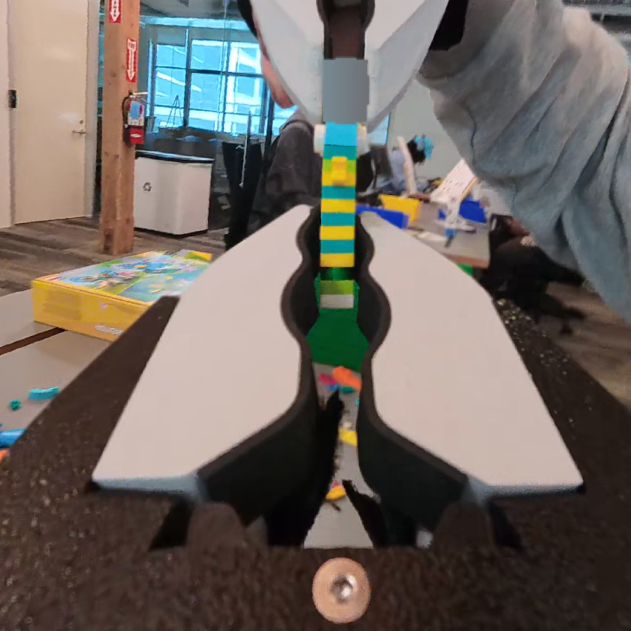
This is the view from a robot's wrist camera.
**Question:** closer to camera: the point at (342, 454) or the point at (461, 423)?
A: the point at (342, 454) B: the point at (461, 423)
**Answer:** B: the point at (461, 423)

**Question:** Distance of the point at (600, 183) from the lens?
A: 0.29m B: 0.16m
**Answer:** A: 0.29m

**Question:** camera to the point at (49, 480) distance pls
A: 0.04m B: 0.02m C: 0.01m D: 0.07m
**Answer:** D: 0.07m

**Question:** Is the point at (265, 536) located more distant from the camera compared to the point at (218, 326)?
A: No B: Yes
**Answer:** B: Yes

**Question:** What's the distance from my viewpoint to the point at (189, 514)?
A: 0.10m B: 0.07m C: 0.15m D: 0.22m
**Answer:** B: 0.07m

